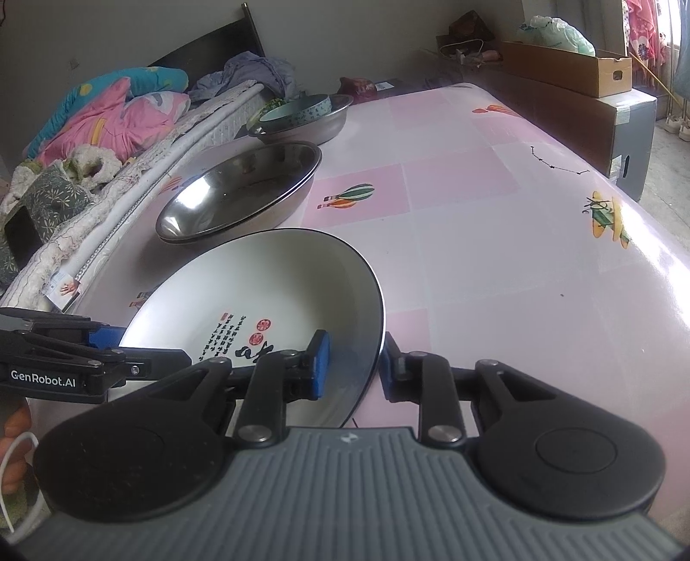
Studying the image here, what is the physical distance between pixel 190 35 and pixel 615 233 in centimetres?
231.9

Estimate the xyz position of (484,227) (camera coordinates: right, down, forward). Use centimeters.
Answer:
(10.3, -2.8, 23.0)

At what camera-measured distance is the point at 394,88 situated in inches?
32.92

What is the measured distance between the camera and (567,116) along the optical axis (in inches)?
28.80

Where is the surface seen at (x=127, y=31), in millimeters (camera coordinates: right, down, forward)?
(-1550, -1627, 1403)

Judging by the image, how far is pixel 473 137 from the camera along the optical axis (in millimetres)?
353

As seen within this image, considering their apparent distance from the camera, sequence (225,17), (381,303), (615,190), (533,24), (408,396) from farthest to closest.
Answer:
1. (225,17)
2. (533,24)
3. (615,190)
4. (381,303)
5. (408,396)

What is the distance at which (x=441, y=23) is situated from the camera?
4.901 ft

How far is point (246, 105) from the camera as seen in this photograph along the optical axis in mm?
1284

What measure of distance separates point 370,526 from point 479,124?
1.450 ft

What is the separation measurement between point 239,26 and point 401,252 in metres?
2.038

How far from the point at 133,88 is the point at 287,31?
3.416 ft

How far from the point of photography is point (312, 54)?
5.477ft

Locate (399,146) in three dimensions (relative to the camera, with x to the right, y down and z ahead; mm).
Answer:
(63, -144, 378)

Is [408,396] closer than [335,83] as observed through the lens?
Yes

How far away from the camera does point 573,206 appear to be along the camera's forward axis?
0.218 metres

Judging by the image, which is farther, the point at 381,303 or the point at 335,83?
the point at 335,83

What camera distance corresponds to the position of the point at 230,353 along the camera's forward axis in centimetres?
17.8

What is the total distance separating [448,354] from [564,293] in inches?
3.33

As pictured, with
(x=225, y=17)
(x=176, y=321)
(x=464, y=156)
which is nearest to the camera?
(x=176, y=321)

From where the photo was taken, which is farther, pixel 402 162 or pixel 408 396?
pixel 402 162

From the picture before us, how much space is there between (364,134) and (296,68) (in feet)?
5.500

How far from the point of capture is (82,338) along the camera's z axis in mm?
171
